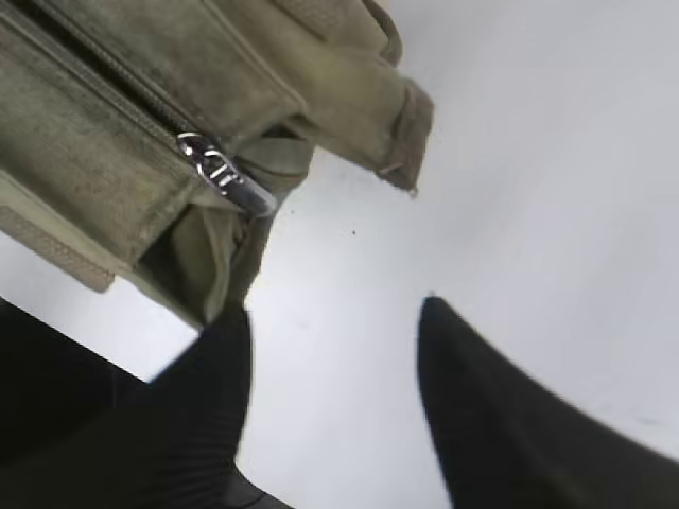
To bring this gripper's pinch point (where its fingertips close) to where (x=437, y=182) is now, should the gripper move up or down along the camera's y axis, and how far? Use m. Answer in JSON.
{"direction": "up", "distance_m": 0.058}

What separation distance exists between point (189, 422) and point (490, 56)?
0.937ft

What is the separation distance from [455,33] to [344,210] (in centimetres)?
12.3

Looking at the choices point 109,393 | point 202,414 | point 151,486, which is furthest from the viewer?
point 109,393

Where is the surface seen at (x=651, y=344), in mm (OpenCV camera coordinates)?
(202, 71, 343)

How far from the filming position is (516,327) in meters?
0.343

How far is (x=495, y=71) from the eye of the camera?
0.308 meters

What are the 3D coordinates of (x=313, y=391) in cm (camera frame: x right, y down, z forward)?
(-1.9, 10.7, 35.7)

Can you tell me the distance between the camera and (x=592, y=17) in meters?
0.299

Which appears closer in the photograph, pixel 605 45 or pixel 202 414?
pixel 202 414

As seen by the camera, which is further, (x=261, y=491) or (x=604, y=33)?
(x=261, y=491)

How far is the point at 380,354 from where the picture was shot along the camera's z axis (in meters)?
0.349

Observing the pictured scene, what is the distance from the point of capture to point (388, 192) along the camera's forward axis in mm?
325

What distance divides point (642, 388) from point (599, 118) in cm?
18.2

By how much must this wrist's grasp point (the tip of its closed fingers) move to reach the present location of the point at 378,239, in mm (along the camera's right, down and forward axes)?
(24, -23, 211)

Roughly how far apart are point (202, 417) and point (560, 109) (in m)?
0.292

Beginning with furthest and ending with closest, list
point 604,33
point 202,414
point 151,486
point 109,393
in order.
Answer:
point 109,393
point 604,33
point 202,414
point 151,486

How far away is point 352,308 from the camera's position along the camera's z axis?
343 millimetres

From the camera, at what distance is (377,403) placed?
0.357 meters

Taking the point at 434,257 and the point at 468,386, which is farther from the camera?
the point at 434,257

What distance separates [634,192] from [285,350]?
9.54 inches

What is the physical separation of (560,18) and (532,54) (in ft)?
0.079

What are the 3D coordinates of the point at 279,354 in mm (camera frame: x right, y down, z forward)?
(-42, 81, 352)

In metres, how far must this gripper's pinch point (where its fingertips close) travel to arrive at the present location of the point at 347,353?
0.235

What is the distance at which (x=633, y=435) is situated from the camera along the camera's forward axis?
1.174ft

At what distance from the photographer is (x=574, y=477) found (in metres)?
0.058

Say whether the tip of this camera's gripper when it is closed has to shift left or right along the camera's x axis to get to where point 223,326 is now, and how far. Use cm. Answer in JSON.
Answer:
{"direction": "left", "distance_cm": 2.2}
